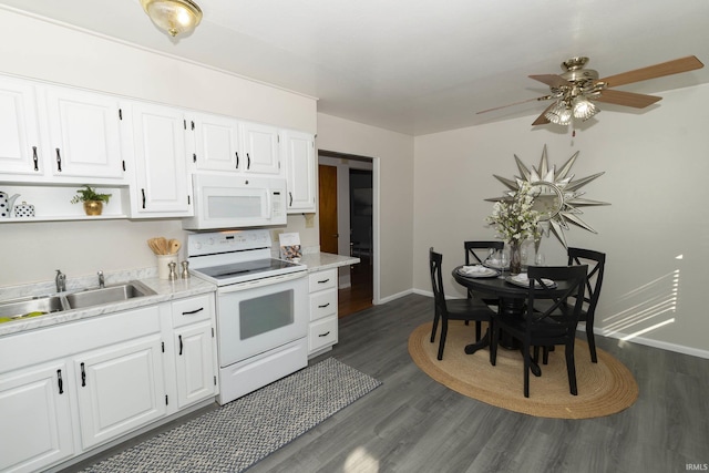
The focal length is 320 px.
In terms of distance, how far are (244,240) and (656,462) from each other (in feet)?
10.7

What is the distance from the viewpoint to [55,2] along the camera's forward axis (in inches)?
66.6

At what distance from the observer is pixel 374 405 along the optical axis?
2.39 m

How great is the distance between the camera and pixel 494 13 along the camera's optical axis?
179cm

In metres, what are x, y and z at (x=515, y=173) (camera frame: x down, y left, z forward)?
(-0.80, -2.04, 4.02)

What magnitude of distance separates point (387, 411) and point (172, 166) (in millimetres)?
2384

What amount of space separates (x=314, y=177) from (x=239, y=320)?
61.4 inches

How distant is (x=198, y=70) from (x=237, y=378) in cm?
238

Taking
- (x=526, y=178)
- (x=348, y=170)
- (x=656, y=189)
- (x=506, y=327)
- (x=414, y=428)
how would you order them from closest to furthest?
(x=414, y=428)
(x=506, y=327)
(x=656, y=189)
(x=526, y=178)
(x=348, y=170)

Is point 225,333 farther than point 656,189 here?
No

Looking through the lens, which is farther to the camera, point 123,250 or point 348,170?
point 348,170

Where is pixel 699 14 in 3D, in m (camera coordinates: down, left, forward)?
(-1.25, -1.95, 1.80)

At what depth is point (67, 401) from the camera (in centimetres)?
175

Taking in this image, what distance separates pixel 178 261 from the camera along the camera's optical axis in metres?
2.62

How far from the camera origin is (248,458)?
189 centimetres

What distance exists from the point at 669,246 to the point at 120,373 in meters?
4.75

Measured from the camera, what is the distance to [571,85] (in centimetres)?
214

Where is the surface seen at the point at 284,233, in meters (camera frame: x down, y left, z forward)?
(-0.03, 0.74, 3.33)

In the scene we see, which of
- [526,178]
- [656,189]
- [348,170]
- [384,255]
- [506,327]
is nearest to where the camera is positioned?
[506,327]

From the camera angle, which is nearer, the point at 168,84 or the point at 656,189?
the point at 168,84

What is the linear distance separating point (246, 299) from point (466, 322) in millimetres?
2692

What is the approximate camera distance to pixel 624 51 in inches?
88.0

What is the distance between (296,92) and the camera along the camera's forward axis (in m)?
3.02
